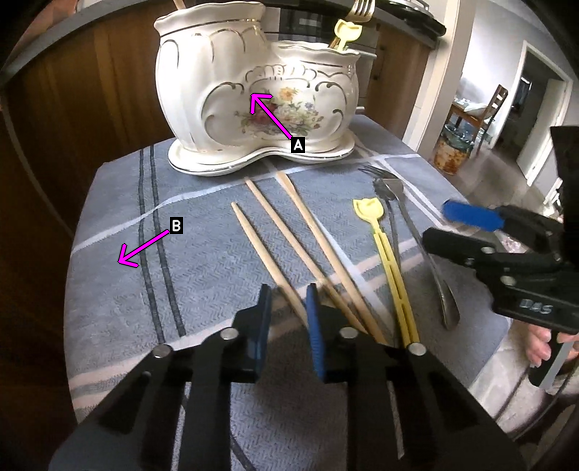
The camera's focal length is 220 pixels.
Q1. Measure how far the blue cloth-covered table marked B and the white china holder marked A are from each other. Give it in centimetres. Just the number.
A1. 15.6

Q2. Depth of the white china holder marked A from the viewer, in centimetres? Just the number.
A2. 13.3

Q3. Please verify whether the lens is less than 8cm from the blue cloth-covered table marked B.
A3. no

